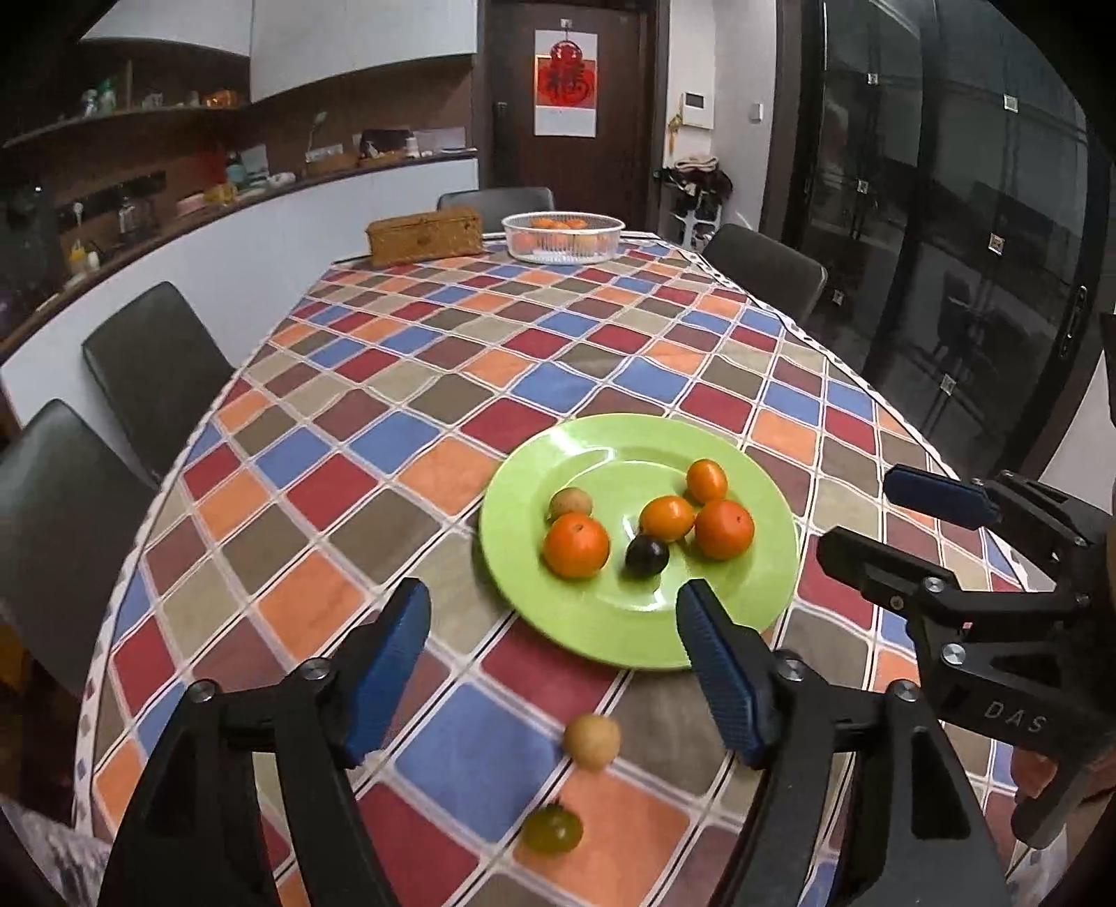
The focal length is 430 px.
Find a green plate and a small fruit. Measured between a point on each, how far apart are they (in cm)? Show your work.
Green plate: at (614, 618), depth ≈ 23.4 cm
Small fruit: at (722, 527), depth ≈ 25.5 cm
Offset in the image plane ≈ 8.7 cm
Depth offset = 25.5 - 23.4 = 2.1 cm
Straight-line distance = √(offset in the image plane² + depth offset²) = √(8.7² + 2.1²) = 8.9 cm
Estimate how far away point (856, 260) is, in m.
1.216
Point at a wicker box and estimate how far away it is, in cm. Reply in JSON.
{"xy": [451, 231], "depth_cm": 80.4}
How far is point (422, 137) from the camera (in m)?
1.487
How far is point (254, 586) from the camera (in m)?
0.250
